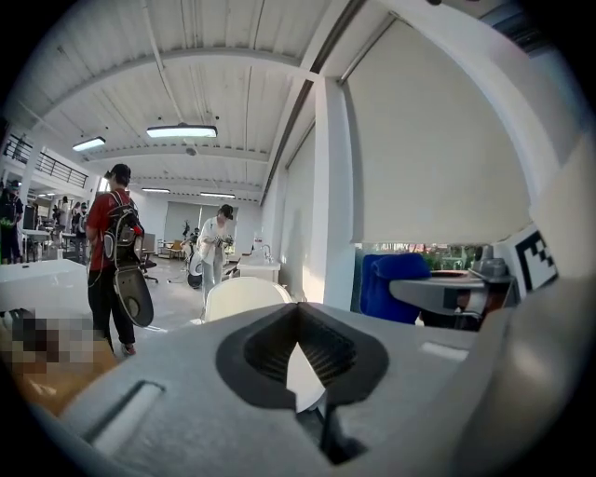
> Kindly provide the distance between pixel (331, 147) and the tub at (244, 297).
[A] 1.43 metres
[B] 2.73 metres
[A]
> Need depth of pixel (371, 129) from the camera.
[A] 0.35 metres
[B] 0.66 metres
[B]
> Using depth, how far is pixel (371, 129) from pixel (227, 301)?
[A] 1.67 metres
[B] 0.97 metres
[A]
